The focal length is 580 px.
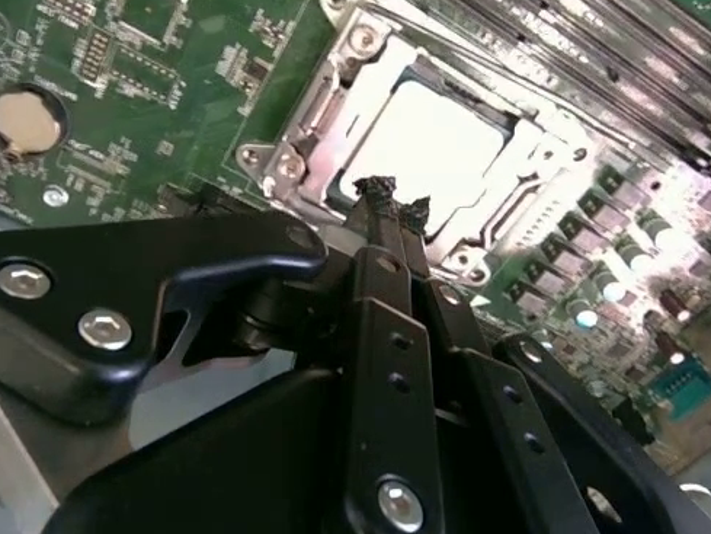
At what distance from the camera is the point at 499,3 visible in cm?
16.5

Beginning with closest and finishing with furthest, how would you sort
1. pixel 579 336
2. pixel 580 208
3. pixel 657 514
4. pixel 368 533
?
1. pixel 368 533
2. pixel 657 514
3. pixel 580 208
4. pixel 579 336

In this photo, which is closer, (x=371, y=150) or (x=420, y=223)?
(x=420, y=223)

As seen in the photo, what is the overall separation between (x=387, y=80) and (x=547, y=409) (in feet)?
0.35

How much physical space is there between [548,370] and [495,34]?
104 millimetres

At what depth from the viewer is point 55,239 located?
0.264 ft

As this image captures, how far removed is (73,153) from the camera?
18.6 centimetres

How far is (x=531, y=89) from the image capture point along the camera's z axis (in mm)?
180

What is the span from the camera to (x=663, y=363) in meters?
0.25

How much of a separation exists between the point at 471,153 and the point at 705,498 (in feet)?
0.54

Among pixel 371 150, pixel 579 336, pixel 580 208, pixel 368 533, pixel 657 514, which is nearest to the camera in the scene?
pixel 368 533

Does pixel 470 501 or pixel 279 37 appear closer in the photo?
pixel 470 501

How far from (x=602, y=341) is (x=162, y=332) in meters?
0.20

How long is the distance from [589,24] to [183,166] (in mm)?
133

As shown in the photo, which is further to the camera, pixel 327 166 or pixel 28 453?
pixel 327 166

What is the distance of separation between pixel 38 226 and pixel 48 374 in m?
0.16

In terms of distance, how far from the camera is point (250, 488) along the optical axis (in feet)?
0.21

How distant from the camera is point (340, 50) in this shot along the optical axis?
0.551 feet

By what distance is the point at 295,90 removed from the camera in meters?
0.18

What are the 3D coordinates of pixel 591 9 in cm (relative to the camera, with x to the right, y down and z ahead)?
(6.8, -7.4, 16.7)

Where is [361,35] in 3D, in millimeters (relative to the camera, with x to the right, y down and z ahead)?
(2, -66, 165)

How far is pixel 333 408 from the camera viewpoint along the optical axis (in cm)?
8.2

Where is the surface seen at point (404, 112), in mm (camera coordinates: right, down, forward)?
(15, -47, 175)
